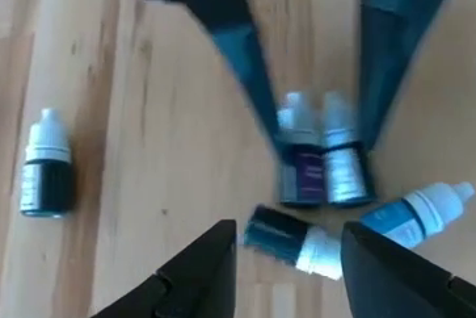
the dark food coloring bottle at 49,171 L-R distance from jaws - 0.100m to the left.
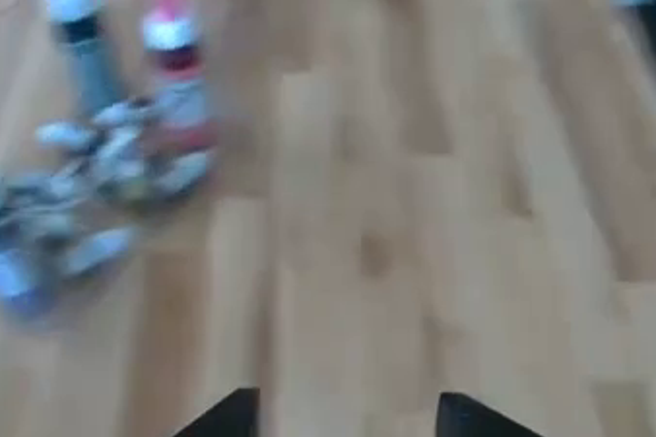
the small red bottle L-R distance from jaws - 0.097m to the left.
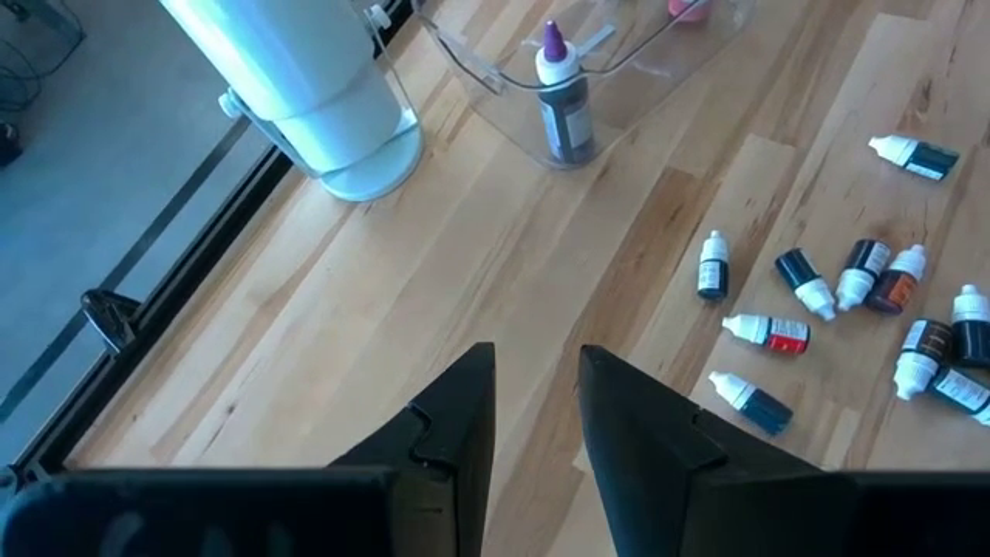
the purple-tipped bottle at 559,64 L-R distance from jaws - 0.028m to the right.
